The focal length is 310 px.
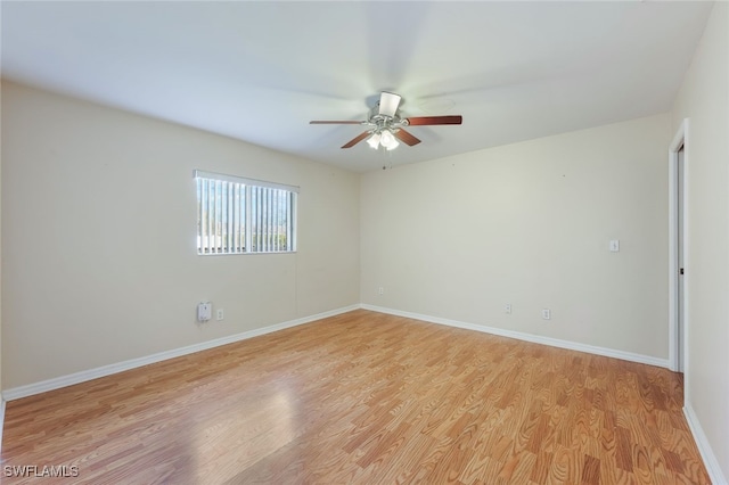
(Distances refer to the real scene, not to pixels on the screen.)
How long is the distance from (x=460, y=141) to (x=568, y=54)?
179cm

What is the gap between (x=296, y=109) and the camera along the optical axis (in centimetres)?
291

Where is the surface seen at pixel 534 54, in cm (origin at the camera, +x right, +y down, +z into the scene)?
(113, -125, 204)

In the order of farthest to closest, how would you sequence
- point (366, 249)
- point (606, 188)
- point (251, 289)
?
point (366, 249), point (251, 289), point (606, 188)

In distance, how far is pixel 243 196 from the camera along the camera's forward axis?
13.1 ft

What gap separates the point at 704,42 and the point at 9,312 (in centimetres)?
515

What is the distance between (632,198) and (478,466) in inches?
122

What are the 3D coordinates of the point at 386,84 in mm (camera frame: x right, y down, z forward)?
(175, -1244, 2426)

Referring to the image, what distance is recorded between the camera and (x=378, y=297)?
5.40m

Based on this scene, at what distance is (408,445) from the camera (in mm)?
1868

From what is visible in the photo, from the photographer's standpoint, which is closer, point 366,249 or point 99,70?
point 99,70

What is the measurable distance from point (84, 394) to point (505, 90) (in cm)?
423

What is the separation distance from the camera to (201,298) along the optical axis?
354 centimetres

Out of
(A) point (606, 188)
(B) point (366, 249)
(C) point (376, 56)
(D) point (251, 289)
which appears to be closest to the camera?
(C) point (376, 56)

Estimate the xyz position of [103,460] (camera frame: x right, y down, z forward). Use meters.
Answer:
(-1.49, 1.24, 1.75)

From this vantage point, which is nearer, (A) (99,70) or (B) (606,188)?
(A) (99,70)

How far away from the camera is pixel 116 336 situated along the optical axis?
9.58ft

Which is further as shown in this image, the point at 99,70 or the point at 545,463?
the point at 99,70

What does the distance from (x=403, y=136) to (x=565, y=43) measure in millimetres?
1303

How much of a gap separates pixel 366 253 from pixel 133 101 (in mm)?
3793

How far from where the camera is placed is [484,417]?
217 centimetres

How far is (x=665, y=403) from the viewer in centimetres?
233

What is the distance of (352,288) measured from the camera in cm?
551
